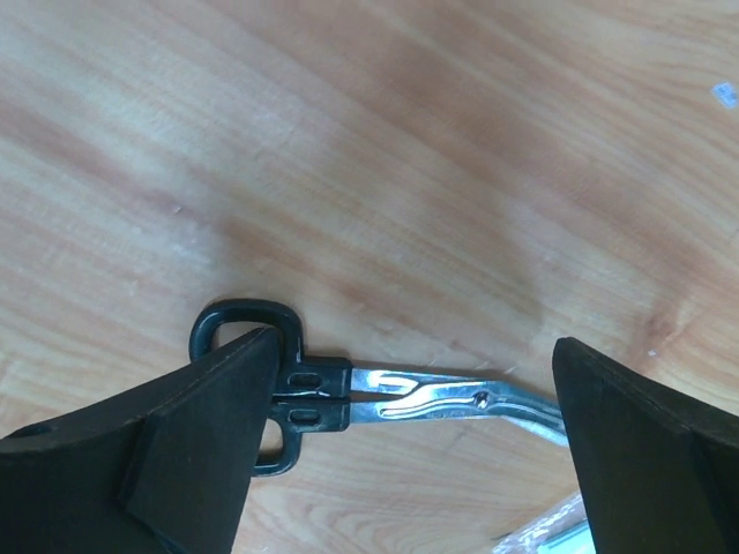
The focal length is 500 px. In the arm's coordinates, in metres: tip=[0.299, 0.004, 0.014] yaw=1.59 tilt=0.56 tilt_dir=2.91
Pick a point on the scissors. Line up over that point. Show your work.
Scissors: at (315, 406)
Where the gripper would land: (409, 333)
Gap right in the picture ≈ -0.029 m
Gap up in the picture ≈ -0.022 m
Picture right, in the arm's axes = (cos(yaw), sin(yaw)) = (cos(1.59), sin(1.59)) = (-0.019, 1.000)
Picture up, in the arm's axes = (-sin(yaw), cos(yaw)) = (-1.000, -0.019)
Move = gap right · picture right + gap up · picture up = -0.029 · (-0.019, 1.000) + (-0.022) · (-1.000, -0.019) = (0.023, -0.029) m
Target = tip + move = (0.299, 0.004) + (0.023, -0.029) = (0.322, -0.025) m
Length of the move = √(0.023² + (-0.029)²) = 0.037 m
Lined up before moving (within 0.02 m)? 0.037 ≥ 0.02, so no
